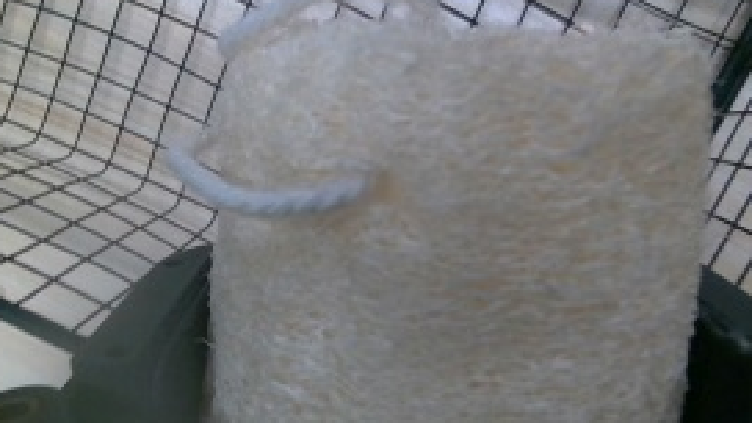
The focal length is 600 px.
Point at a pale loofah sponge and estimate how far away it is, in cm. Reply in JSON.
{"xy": [454, 319], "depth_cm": 6.1}
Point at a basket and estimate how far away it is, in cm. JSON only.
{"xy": [4, 59], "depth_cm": 20.0}
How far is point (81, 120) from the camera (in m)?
0.200
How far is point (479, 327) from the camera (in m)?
0.061
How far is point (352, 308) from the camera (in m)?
0.062
